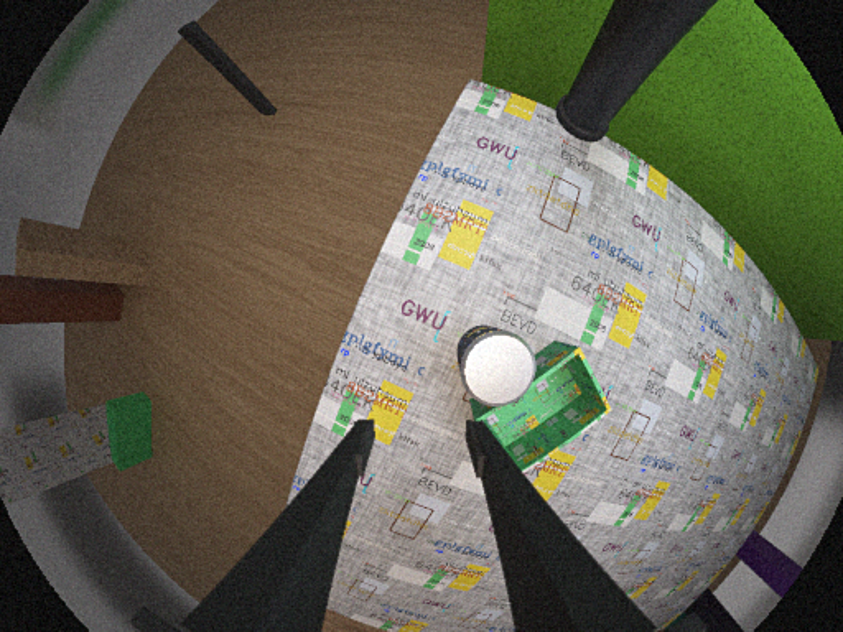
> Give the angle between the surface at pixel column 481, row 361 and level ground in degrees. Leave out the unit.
0
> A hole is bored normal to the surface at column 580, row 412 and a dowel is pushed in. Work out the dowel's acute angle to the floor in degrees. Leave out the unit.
0
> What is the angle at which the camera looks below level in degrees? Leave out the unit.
84
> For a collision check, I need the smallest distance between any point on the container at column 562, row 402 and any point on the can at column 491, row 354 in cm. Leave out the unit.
1.0
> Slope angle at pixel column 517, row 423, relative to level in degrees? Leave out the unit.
0
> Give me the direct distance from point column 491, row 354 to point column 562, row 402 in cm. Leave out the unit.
18.6
